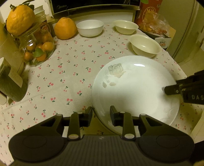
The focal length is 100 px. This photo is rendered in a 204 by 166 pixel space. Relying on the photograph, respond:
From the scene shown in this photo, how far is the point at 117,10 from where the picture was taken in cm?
39.8

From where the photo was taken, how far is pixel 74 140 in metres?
0.06

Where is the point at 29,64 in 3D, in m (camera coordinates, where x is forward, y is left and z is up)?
(0.269, 0.265, 0.081)

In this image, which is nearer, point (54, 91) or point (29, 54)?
point (54, 91)

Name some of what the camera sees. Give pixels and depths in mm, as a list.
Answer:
- cherry-print cloth [71, 71]: 258 mm
- large orange [65, 28]: 304 mm

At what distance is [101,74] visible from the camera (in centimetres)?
19.8

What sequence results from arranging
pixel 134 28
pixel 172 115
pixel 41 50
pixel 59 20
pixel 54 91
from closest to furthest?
pixel 172 115, pixel 54 91, pixel 41 50, pixel 59 20, pixel 134 28

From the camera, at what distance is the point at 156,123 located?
72 mm

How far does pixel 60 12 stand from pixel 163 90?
533mm

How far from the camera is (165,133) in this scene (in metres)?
0.05

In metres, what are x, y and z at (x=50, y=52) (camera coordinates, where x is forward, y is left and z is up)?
(0.295, 0.186, 0.126)

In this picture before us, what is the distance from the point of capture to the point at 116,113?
11.0 cm

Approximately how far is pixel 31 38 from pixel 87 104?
28.1 cm

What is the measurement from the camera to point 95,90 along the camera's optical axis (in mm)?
176

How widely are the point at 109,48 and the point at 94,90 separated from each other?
20.4cm

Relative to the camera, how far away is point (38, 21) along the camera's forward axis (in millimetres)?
243

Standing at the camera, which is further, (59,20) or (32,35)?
(59,20)

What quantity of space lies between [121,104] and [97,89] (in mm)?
58
